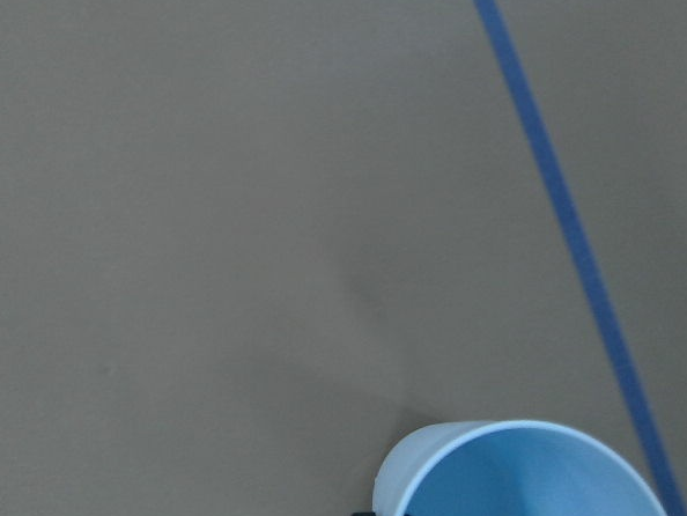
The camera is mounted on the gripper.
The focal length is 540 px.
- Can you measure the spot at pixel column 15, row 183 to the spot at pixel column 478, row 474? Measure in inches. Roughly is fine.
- 9 inches
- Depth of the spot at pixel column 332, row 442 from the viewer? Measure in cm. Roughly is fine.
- 22 centimeters
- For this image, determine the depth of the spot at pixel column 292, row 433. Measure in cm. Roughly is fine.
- 22 centimeters
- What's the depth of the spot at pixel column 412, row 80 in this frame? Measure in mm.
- 241 millimeters
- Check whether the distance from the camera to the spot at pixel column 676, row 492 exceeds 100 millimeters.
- Yes
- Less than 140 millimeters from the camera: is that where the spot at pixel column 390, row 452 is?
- No
